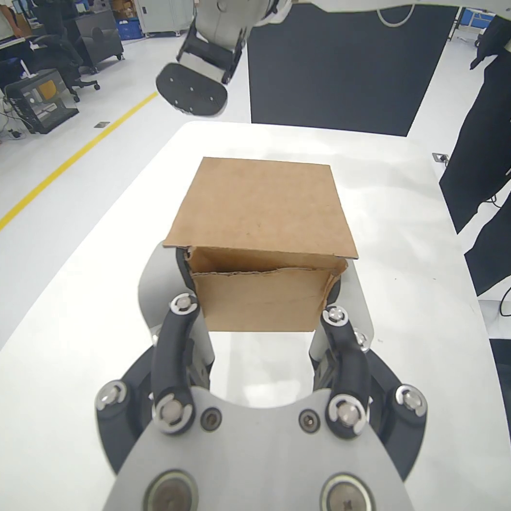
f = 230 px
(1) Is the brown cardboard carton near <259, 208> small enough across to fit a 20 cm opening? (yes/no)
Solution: yes
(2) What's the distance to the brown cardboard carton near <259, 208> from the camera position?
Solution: 11.4 cm
